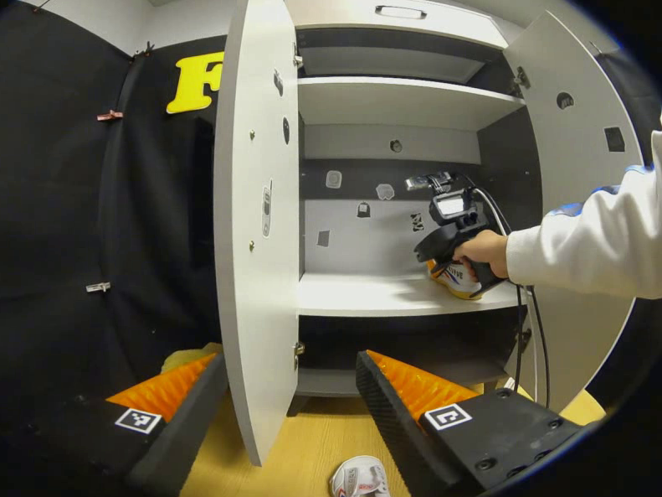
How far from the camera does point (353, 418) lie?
19.33 inches

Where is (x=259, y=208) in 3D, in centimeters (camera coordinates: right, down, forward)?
(-6.1, -3.9, 22.0)

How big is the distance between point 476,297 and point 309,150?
55.0 centimetres

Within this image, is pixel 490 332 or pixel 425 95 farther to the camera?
pixel 490 332

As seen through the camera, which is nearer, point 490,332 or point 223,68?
point 223,68

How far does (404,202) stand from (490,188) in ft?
0.800

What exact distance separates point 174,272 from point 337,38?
92.8cm

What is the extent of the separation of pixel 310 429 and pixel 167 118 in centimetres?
115.9

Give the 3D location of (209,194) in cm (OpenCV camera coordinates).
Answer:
(-39.6, -20.2, 79.8)

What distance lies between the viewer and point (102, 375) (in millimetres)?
597

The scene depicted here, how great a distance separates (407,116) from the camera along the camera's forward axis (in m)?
0.561

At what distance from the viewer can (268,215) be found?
247 millimetres

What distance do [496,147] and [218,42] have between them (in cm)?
109.8

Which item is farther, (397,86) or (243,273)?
(397,86)

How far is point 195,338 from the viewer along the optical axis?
84.2cm

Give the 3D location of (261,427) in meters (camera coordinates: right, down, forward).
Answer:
(-0.065, 0.228, 0.229)

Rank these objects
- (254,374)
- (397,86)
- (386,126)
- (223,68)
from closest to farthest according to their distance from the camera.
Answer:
(223,68) → (254,374) → (397,86) → (386,126)

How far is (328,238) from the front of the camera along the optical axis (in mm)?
695

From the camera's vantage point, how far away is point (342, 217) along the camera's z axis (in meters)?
0.683

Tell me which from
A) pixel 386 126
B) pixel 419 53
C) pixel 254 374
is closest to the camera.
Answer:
pixel 254 374

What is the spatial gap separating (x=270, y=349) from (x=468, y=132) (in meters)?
0.757

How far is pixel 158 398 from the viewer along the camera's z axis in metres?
0.084

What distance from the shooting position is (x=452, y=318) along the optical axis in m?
0.685
